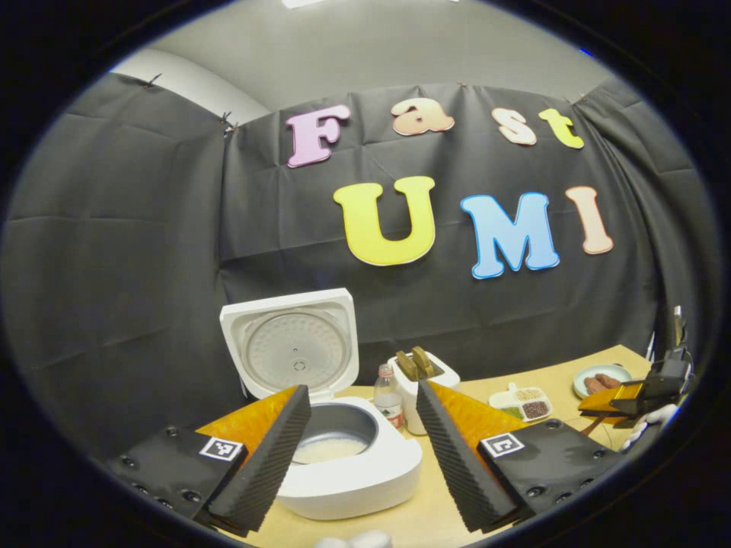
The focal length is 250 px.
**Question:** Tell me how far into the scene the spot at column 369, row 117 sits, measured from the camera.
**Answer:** Its depth is about 33.1 inches.

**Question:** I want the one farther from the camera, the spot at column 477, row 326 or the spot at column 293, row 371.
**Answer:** I think the spot at column 477, row 326.

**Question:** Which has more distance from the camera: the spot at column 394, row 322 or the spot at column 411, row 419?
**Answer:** It's the spot at column 394, row 322.

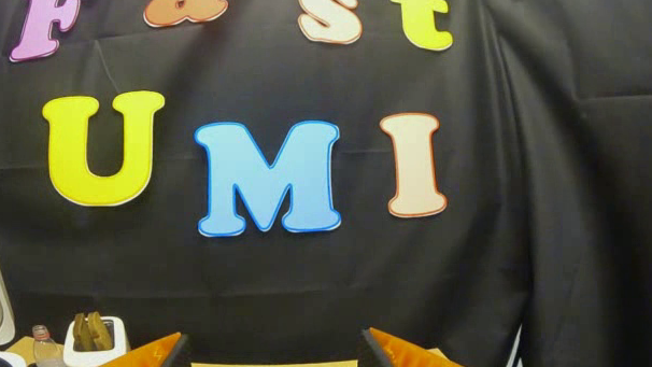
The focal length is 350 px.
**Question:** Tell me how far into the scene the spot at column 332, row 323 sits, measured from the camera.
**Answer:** Its depth is about 32.7 inches.

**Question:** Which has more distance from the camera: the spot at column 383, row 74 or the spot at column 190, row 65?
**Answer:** It's the spot at column 383, row 74.

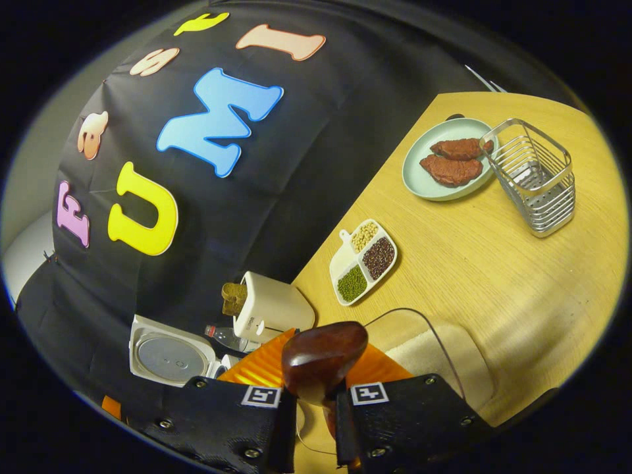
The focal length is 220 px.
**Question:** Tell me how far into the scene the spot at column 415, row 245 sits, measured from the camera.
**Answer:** Its depth is about 12.3 inches.

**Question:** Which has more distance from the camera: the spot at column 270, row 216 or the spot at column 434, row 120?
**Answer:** It's the spot at column 270, row 216.

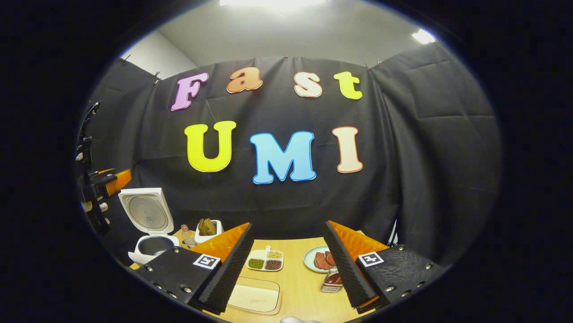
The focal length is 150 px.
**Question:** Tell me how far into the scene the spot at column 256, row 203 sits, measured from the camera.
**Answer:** Its depth is about 29.6 inches.

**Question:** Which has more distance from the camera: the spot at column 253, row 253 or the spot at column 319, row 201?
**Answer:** It's the spot at column 319, row 201.

